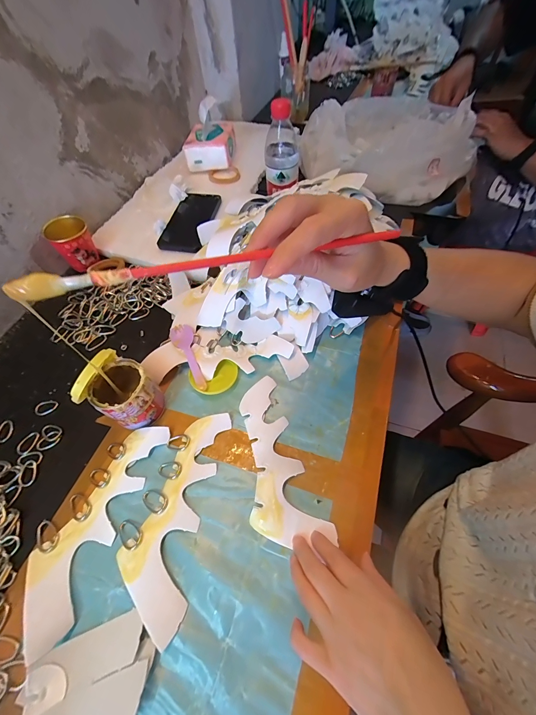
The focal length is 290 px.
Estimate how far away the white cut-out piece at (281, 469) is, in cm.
34.2
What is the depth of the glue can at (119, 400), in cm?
33.9
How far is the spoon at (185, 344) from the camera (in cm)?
40.6
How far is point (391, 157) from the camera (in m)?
0.617
